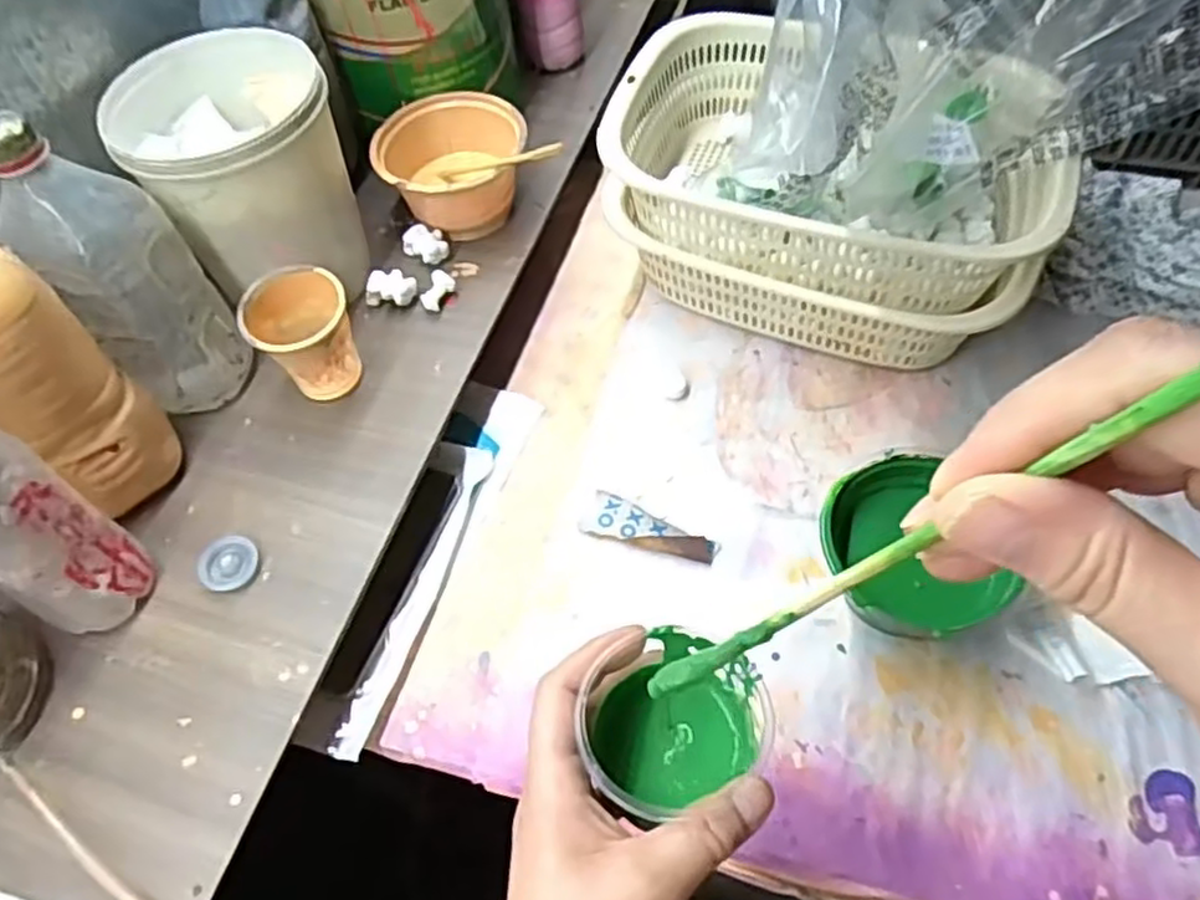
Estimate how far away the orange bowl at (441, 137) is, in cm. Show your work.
Edge pixels: (369, 146), (526, 146)
True size ≈ 12.3 cm
Size in pixels = 526 - 369 = 157 px
Focal length ≈ 840 px
Distance from the camera = focal length * true size / size in pixels = 840 * 12.3 / 157 = 65.8 cm
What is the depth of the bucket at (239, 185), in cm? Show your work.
Edge pixels: (233, 27), (233, 303)
True size ≈ 19.2 cm
Size in pixels = 303 - 27 = 276 px
Distance from the camera = focal length * true size / size in pixels = 840 * 19.2 / 276 = 58.4 cm
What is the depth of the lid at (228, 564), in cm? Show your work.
Edge pixels: (197, 564), (260, 564)
True size ≈ 3.8 cm
Size in pixels = 260 - 197 = 63 px
Distance from the camera = focal length * true size / size in pixels = 840 * 3.8 / 63 = 50.7 cm
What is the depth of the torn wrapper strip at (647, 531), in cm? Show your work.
Edge pixels: (587, 509), (715, 555)
True size ≈ 9.1 cm
Size in pixels = sqrt((715 - 587)^2 + (555 - 509)^2) = 136 px
Distance from the camera = focal length * true size / size in pixels = 840 * 9.1 / 136 = 56.2 cm
